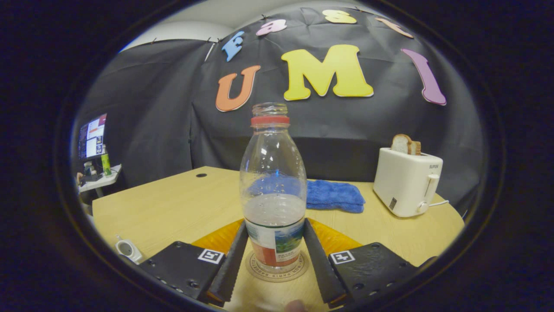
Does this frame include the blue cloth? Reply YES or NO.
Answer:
YES.
